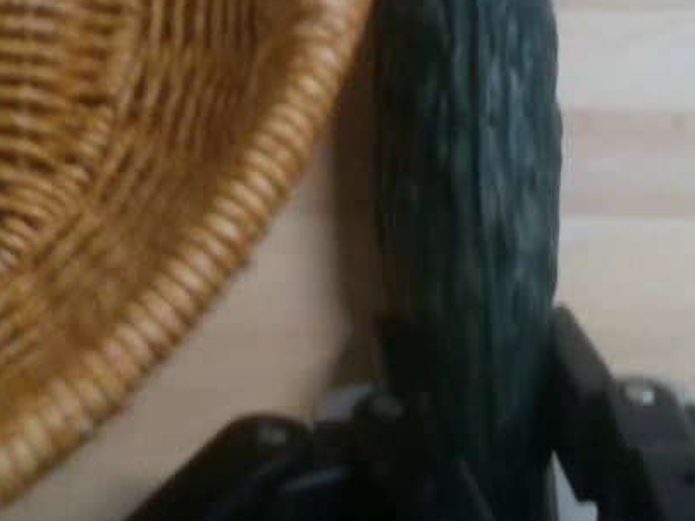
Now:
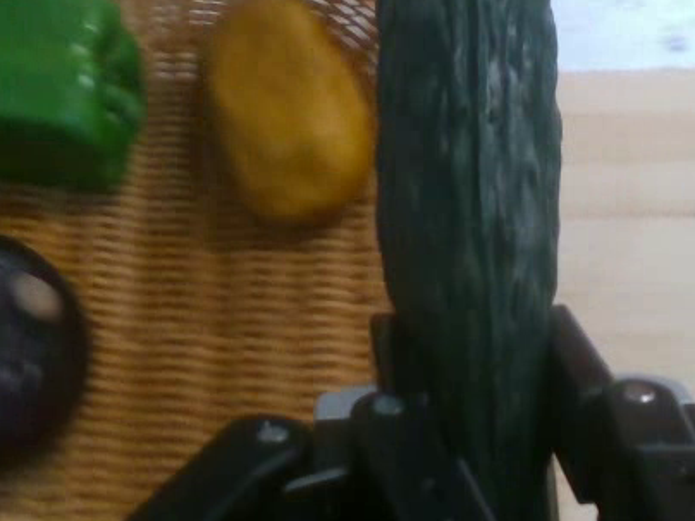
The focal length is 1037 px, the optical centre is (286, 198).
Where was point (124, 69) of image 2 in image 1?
out of view
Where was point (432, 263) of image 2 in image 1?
moved
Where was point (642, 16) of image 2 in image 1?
out of view
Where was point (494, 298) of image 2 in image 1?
moved
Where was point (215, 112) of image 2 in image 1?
out of view
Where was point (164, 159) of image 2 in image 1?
out of view
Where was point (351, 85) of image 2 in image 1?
out of view
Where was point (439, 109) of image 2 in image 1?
moved
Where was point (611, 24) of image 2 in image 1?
out of view
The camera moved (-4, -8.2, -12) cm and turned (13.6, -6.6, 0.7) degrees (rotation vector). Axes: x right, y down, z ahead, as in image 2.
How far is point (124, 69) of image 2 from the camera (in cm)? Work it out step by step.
In image 1: out of view, so can't triangulate
Estimated depth ≈ 39.0 cm
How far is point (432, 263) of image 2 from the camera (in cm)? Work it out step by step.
In image 1: it moved, so can't triangulate
Estimated depth ≈ 15.7 cm
